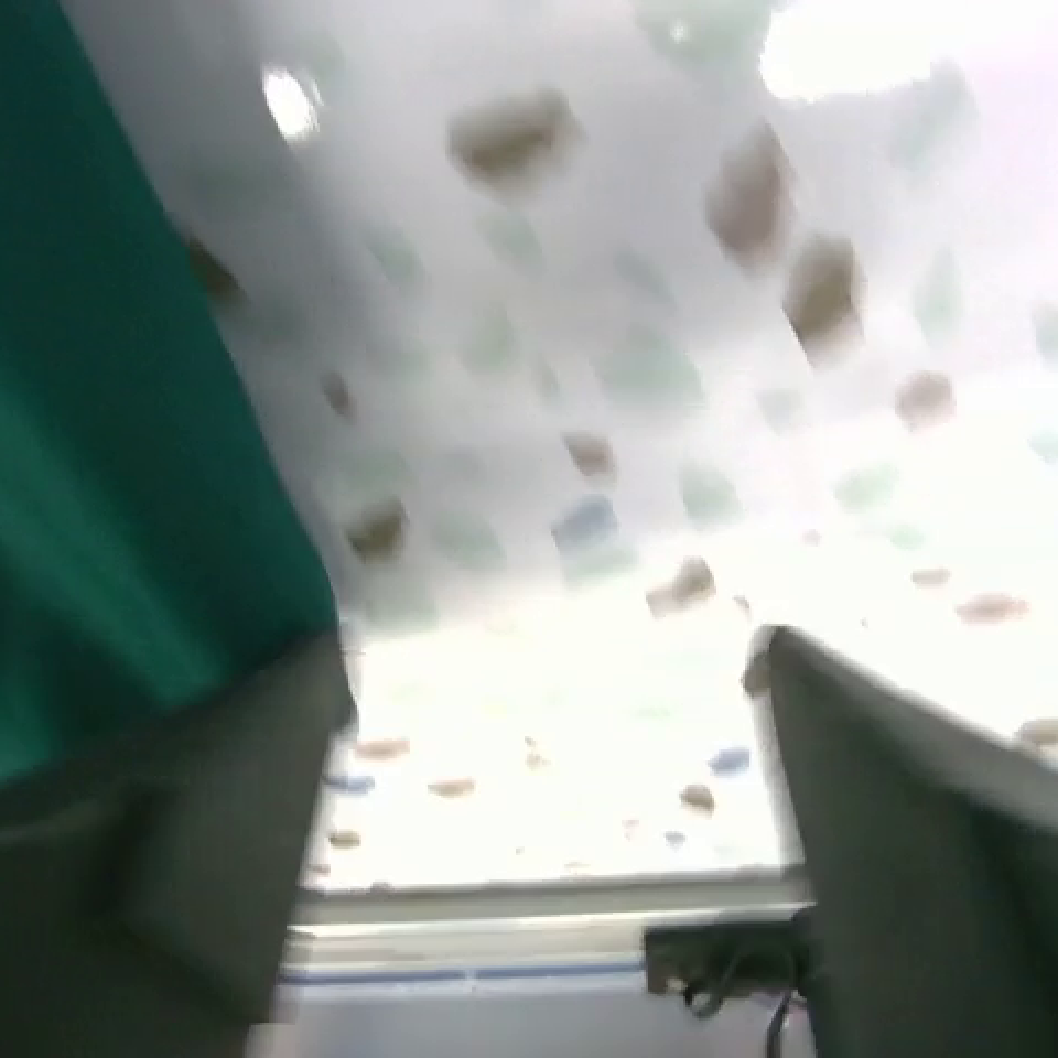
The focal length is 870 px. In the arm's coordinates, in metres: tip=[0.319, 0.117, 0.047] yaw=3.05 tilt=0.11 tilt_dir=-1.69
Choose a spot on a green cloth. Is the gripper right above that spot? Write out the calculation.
Green cloth: at (73, 549)
Where the gripper would land: (552, 473)
Offset right in the picture ~ -0.088 m
Offset up in the picture ~ 0.006 m, after correcting for the viewing angle (in raw pixels, the point is below the landing spot)
Picture right, in the arm's axes = (cos(yaw), sin(yaw)) = (cos(3.05), sin(3.05)) = (-0.996, 0.091)
Picture up, in the arm's axes = (-sin(yaw), cos(yaw)) = (-0.091, -0.996)
Move = offset right * picture right + offset up * picture up = -0.088 * (-0.996, 0.091) + 0.006 * (-0.091, -0.996) = (0.087, -0.014) m
New position = tip + move = (0.319, 0.117) + (0.087, -0.014) = (0.406, 0.103) m
Length of the move = sqrt(0.087**2 + (-0.014)**2) = 0.088 m
Lined up (within 0.02 m)? 0.088 >= 0.02, so no
